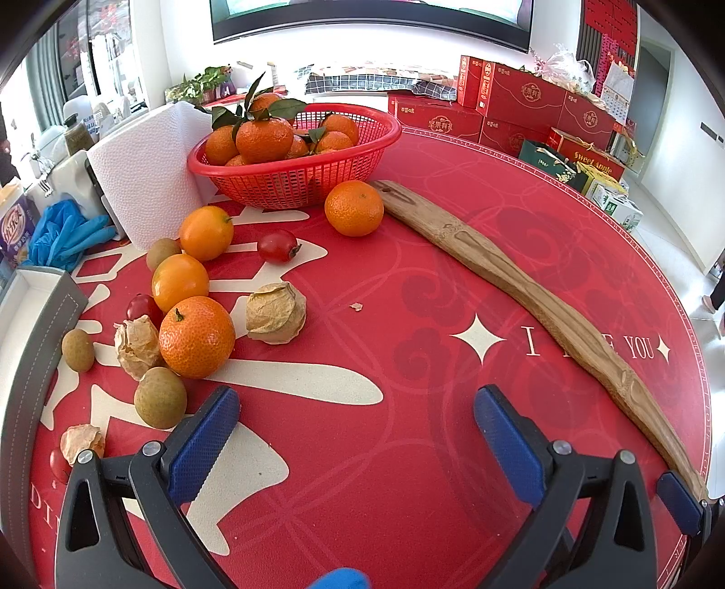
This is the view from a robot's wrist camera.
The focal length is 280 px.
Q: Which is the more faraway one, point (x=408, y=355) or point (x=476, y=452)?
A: Point (x=408, y=355).
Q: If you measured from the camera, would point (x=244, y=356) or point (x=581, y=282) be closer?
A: Point (x=244, y=356).
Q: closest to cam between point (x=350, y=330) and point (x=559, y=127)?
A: Point (x=350, y=330).
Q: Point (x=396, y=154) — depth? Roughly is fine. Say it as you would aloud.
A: Twenty-four centimetres.
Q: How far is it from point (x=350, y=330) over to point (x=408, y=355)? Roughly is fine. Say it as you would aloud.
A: Three centimetres.
